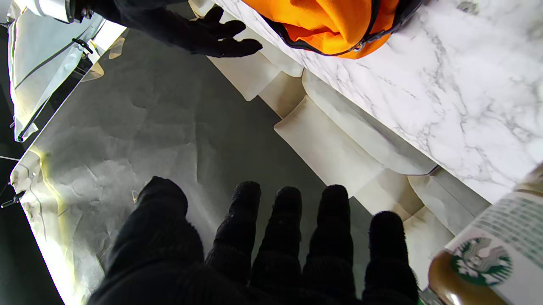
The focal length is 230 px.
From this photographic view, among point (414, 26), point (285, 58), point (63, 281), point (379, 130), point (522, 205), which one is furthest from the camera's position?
point (63, 281)

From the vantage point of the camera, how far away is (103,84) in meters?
0.937

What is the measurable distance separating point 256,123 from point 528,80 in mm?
621

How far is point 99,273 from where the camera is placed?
789 mm

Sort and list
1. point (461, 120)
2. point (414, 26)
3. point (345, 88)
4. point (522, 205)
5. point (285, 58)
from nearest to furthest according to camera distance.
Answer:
point (522, 205) → point (414, 26) → point (461, 120) → point (345, 88) → point (285, 58)

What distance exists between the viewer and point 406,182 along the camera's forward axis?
0.576m

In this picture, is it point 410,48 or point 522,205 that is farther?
point 410,48

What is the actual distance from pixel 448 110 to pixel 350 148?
0.398m

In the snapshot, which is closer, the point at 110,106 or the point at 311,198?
the point at 311,198

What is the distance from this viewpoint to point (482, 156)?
25.9cm

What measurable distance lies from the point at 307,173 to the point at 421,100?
1.395 ft

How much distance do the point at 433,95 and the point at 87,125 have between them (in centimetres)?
113.9

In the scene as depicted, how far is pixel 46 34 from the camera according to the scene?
1333mm

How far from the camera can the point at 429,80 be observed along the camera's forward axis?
0.228 meters

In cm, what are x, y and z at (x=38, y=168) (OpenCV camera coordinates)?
(-99.8, 2.7, 100.1)

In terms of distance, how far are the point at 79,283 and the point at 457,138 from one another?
1.131 metres

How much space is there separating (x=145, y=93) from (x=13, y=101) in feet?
3.761

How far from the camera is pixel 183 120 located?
781 mm

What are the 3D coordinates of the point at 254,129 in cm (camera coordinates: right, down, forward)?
(-3.7, -10.2, 72.8)

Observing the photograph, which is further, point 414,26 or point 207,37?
point 207,37

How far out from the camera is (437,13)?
16.5cm

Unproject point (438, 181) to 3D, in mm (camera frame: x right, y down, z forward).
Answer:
(409, 47, 548)

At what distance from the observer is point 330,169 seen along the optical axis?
0.651 m
